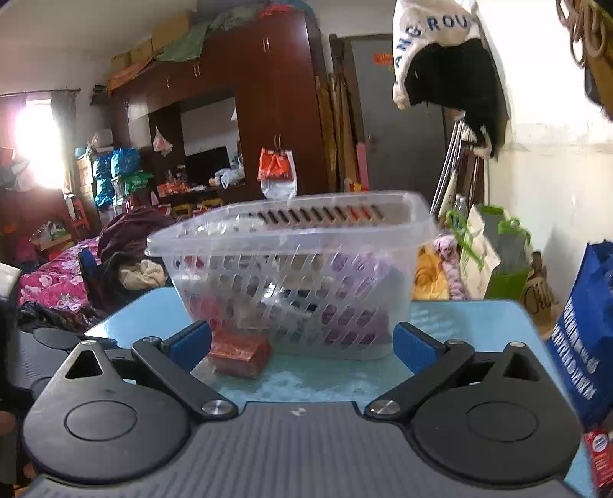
Query: Based on this photo, what's the distance between the spot at [182, 210] and the spot at [157, 108], in centimeters? Roughly is fine.
Result: 124 cm.
Query: I need the depth offset of the spot at [182, 210] relative to the spot at [386, 49], please. I need it in centimeters. Roughly is fine.
Result: 75 cm.
Query: Looking at this photo, what's the depth of the spot at [352, 61], in centimeters? Roughly is fine.
Result: 227 cm.
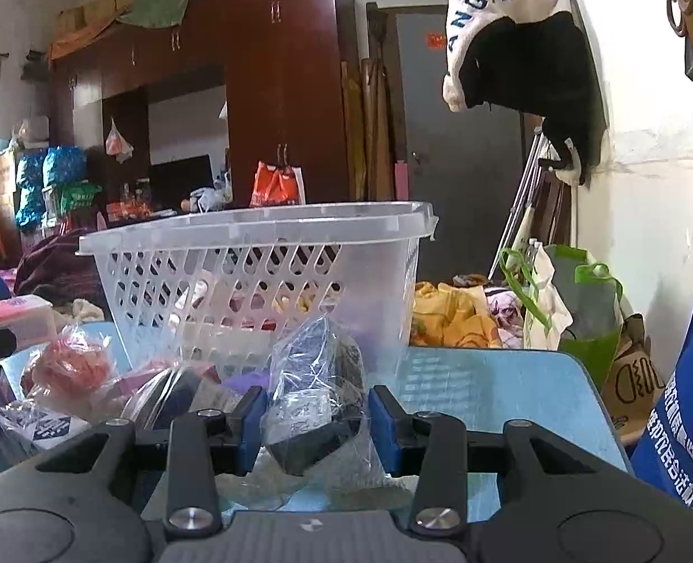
Query: Based on this photo, what's the distance between the spot at [379, 31] and the spot at [13, 16], in centimeters? Roughly is fine.
Result: 351 cm.
Query: Looking at this photo, what's the depth of the spot at [89, 150], in centimeters? Roughly is fine.
Result: 288 cm.
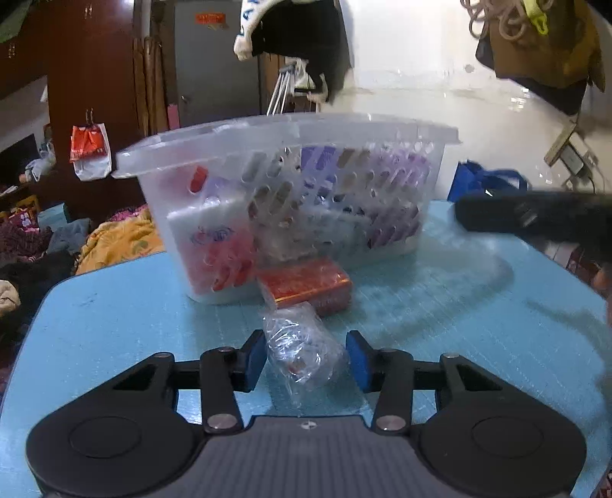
Query: Based on this photo, what's the distance between the spot at [99, 107] and the spot at [244, 226], in centimeters? Roughly is fine.
Result: 232 cm.
Query: Looking at this photo, what's the depth of the spot at [99, 107], in centimeters? Roughly is fine.
Result: 146 cm.
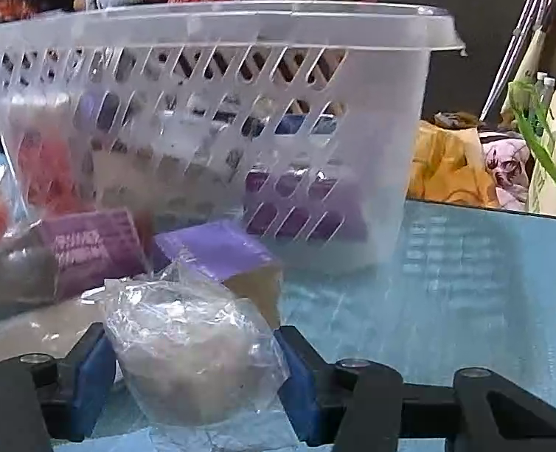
Query: Based on this photo, what's the distance between the spot at [404, 310] and the spot at [262, 100], in centimeters? Roughly is fine.
Result: 12 cm.
Query: Looking at this photo, what's the depth of the spot at [404, 310], in centimeters? Roughly is fine.
Result: 25 cm.
